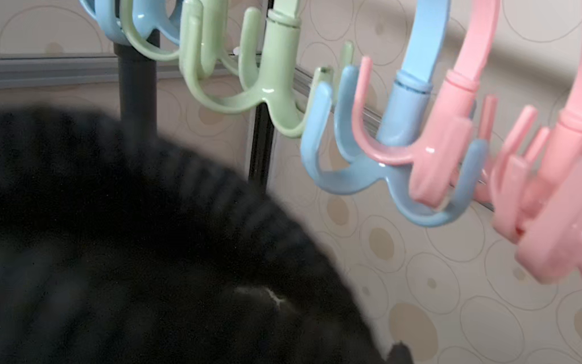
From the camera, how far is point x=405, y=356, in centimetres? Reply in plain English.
Point x=405, y=356 lies at roughly 9.1 cm from the camera.

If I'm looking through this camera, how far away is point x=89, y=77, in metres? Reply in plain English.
From the lens, point x=89, y=77 is about 0.580 m away.

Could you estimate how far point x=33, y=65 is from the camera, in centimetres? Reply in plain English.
Point x=33, y=65 is at a depth of 53.8 cm.

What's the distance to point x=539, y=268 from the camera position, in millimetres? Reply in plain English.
Point x=539, y=268 is at a depth of 92 mm.

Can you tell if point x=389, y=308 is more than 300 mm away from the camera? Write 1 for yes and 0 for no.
1

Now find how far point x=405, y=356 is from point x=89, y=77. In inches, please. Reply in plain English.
The actual distance between point x=89, y=77 and point x=405, y=356 is close to 23.3 in.

